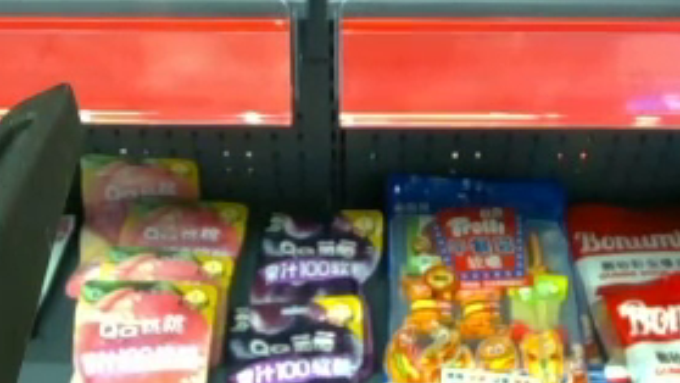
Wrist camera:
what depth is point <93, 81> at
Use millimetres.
299 mm, roughly.

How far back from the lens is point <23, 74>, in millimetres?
Looks like 302 mm.

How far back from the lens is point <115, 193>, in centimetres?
Roughly 74 cm from the viewpoint.

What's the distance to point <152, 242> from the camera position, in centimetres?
Maybe 71 cm.

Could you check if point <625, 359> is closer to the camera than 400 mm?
Nope.

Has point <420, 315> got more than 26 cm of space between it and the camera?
Yep.

